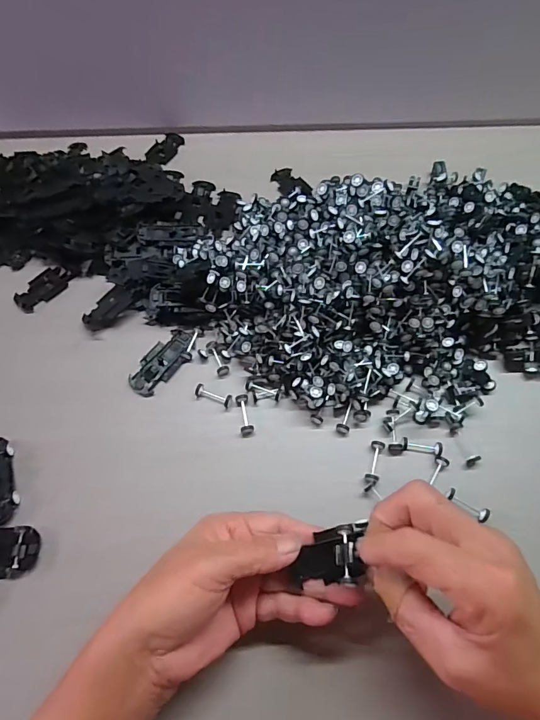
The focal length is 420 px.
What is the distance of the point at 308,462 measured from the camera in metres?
0.332

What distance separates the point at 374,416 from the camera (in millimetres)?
349

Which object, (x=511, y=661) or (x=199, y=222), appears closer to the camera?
(x=511, y=661)

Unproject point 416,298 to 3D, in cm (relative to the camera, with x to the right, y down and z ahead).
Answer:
(12.0, -5.0, 34.3)

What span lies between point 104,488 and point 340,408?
0.195 m

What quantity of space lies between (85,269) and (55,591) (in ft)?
0.902

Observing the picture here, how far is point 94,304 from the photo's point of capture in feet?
1.255

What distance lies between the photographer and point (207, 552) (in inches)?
9.28

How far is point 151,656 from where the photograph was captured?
224 mm

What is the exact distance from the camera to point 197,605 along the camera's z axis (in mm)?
223

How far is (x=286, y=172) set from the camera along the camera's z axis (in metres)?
0.470

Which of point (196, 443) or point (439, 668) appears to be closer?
point (439, 668)

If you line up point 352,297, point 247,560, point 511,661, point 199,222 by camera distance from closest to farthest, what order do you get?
1. point 511,661
2. point 247,560
3. point 352,297
4. point 199,222

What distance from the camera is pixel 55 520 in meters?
0.311

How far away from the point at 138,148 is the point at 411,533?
0.477m

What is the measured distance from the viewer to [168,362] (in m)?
0.363

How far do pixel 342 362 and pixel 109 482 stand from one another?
8.05 inches

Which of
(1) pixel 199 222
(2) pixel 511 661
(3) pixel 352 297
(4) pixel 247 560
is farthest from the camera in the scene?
(1) pixel 199 222

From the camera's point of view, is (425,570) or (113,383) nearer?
(425,570)

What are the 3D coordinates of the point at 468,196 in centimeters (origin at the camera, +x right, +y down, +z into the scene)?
(19.1, -15.7, 40.5)

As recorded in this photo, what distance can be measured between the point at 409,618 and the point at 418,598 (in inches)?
0.41

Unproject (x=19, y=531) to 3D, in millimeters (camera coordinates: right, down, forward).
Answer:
(-178, 122, 299)

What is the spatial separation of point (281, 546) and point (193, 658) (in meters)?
0.077
